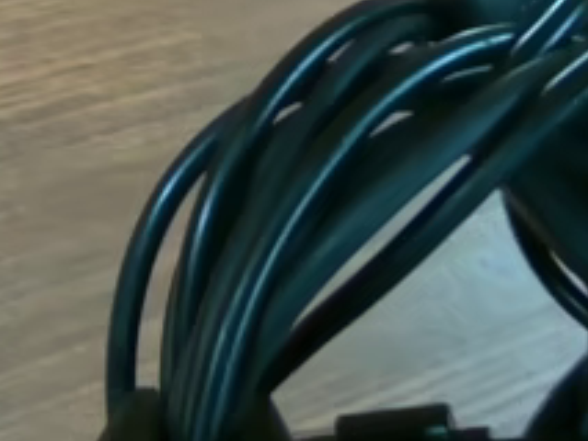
As far as I can tell, point (409, 390) is 32.7 cm from the camera.
Measured from the camera, point (164, 130) sits behind point (296, 221) by 22.3 cm.
Looking through the camera, point (117, 111) is about 30.4 cm away.
As the crow flies, point (31, 150) to point (23, 271) is 4.0 cm.
Point (296, 221) lies at a distance from point (117, 111) of about 22.9 cm.
